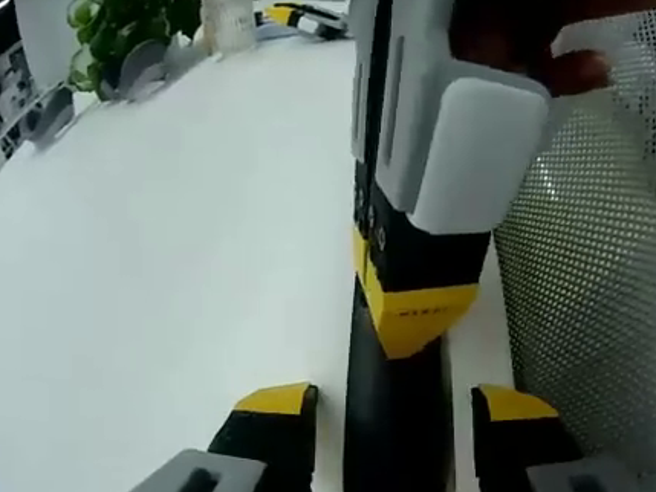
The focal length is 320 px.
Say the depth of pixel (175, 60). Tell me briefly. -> About 52.8 centimetres from the camera.
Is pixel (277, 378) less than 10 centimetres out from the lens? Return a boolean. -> False
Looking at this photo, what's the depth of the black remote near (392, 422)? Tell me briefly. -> Roughly 10.9 centimetres from the viewpoint.
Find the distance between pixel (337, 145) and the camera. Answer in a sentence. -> It's roughly 23.9 centimetres from the lens.
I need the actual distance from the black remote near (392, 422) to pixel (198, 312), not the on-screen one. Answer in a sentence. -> It comes to 11.5 centimetres.
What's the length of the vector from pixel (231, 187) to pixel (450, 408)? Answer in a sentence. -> It's about 19.8 centimetres.
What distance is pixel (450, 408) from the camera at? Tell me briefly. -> About 11.3 centimetres.
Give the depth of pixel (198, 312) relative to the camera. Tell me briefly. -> About 16.7 centimetres.
